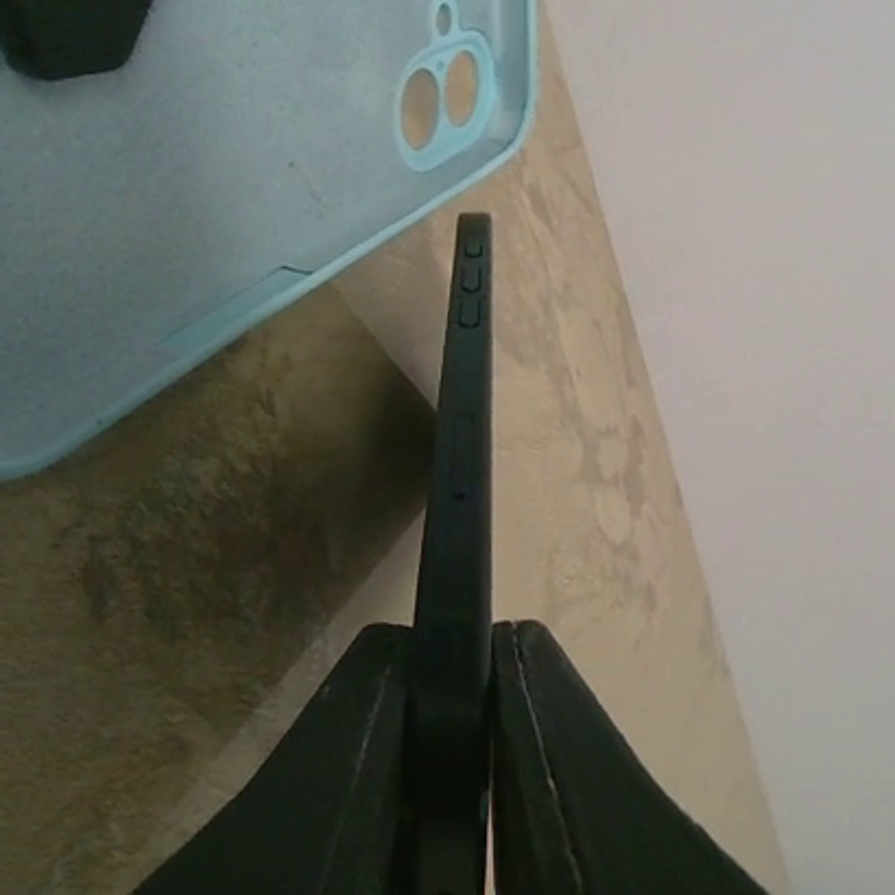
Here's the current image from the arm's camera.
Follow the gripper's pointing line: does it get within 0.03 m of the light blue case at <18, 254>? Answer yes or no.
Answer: No.
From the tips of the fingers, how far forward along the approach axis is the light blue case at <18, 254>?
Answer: 32 mm or so.
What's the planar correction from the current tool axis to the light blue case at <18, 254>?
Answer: Move 56 mm left and 38 mm up.
